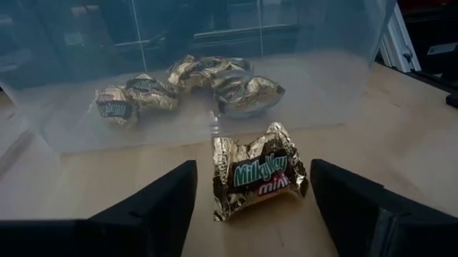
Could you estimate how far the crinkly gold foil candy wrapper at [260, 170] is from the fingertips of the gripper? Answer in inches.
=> That's about 0.4 in.
